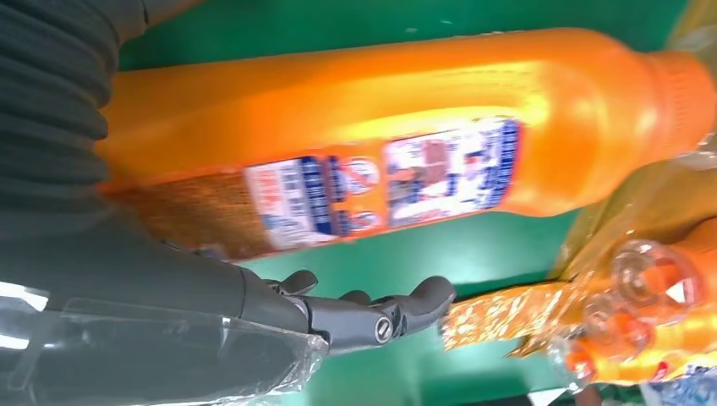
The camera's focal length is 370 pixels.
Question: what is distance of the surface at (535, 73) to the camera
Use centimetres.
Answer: 13.9 centimetres

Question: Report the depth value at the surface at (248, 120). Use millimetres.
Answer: 130 millimetres

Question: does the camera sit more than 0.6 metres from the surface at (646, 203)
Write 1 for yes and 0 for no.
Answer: 0

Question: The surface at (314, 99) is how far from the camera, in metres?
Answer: 0.131 metres

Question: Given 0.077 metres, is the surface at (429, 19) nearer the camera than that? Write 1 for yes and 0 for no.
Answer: 0

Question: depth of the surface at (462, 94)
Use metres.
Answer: 0.138 metres

